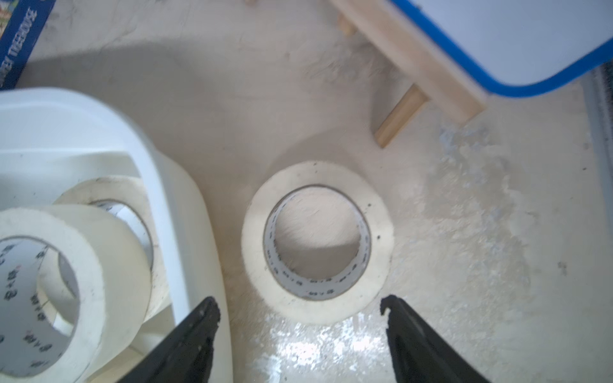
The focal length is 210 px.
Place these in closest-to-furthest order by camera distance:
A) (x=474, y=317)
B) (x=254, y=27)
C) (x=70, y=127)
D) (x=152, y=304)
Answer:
(x=70, y=127) → (x=152, y=304) → (x=474, y=317) → (x=254, y=27)

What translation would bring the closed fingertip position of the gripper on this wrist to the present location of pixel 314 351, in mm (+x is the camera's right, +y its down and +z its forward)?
(10, 86, 100)

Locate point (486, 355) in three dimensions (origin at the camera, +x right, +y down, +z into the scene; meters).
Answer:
(0.158, 0.133, 0.185)

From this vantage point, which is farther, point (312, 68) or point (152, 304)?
point (312, 68)

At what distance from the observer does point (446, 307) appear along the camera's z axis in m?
0.189

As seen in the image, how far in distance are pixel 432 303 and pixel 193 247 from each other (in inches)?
7.86

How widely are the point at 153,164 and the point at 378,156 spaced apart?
171mm

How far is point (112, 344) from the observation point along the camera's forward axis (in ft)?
0.454

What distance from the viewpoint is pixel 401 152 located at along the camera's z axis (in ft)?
0.642

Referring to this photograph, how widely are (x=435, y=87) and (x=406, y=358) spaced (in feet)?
0.387

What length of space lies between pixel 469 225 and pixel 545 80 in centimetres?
12.7

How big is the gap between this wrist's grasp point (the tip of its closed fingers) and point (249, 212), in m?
0.089

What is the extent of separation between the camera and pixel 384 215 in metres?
0.159

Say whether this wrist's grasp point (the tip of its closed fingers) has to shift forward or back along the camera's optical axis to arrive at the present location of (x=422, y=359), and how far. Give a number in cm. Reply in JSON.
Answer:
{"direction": "back", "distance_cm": 2.4}

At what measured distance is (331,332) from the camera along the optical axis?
0.195 meters

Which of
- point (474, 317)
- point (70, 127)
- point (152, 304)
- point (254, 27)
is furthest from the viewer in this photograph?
point (254, 27)

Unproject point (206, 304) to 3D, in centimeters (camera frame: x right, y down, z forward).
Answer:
(-4.0, 4.4, 8.8)

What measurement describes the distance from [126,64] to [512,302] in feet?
1.368

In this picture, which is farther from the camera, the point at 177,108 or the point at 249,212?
the point at 177,108

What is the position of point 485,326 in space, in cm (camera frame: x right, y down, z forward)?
(15.8, 11.1, 18.6)

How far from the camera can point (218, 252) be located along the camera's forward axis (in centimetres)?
20.3

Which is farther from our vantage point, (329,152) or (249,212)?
(329,152)

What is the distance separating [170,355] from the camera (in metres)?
0.065

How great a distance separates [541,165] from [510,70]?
0.472 feet

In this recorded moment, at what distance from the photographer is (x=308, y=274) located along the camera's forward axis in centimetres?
19.8

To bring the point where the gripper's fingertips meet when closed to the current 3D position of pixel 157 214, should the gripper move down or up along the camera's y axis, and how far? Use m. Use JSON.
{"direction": "up", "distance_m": 0.039}

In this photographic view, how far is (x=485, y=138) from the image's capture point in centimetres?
19.1
